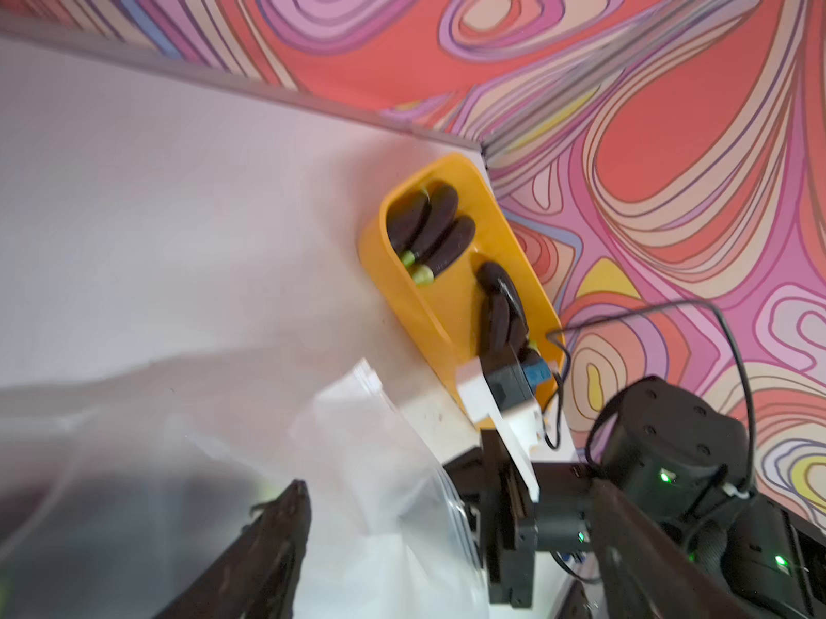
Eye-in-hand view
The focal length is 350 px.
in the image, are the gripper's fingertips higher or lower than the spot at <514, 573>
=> higher
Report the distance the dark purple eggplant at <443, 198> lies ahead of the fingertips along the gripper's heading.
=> ~44.3 centimeters
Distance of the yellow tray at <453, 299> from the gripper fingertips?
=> ~41.9 centimeters
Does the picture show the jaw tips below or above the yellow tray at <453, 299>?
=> below
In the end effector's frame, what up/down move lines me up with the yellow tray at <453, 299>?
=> down 13.7 centimeters
